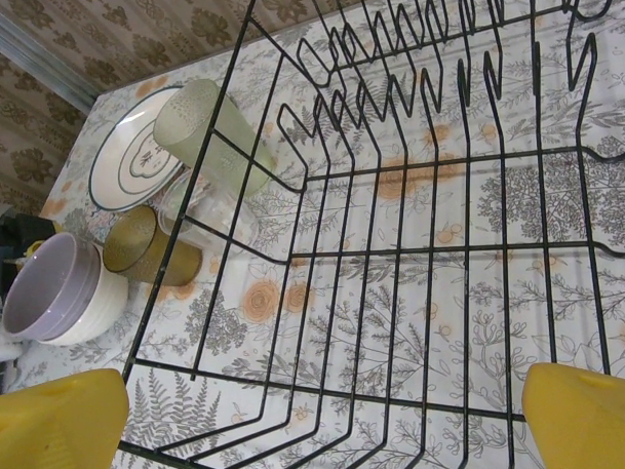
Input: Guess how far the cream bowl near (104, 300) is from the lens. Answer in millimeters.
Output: 417
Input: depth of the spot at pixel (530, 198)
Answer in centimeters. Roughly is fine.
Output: 31
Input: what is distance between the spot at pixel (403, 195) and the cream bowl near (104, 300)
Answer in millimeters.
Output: 320
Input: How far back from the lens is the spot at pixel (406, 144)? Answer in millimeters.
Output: 383
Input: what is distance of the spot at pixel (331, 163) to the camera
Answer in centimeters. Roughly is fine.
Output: 42
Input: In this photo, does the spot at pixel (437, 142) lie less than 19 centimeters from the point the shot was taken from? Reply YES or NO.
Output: NO
